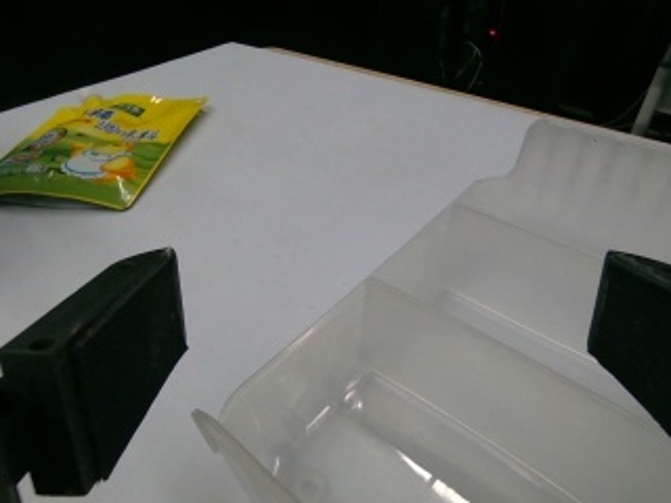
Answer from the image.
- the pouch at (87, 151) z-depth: 15.5 inches.
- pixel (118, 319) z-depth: 2.7 inches.
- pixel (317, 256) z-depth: 12.0 inches.
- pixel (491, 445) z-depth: 7.7 inches.
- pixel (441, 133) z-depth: 17.3 inches.
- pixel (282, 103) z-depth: 20.1 inches.
